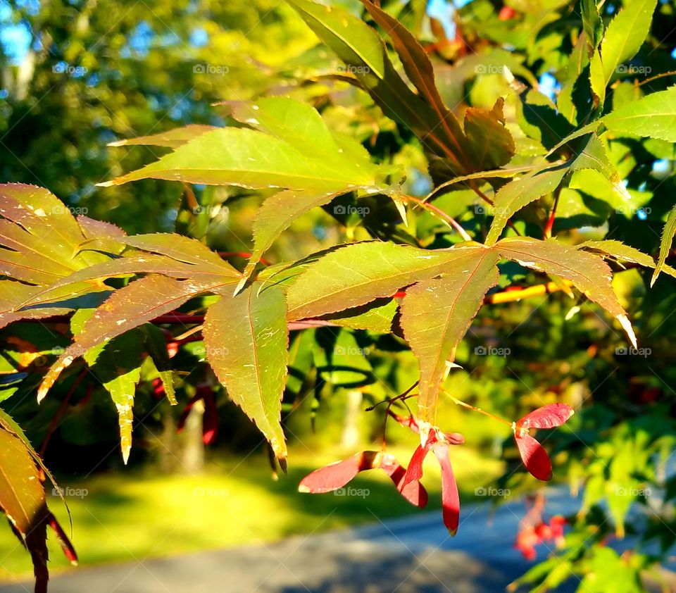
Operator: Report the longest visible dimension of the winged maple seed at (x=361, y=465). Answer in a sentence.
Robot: The maximum extent of the winged maple seed at (x=361, y=465) is roughly 3.3 cm.
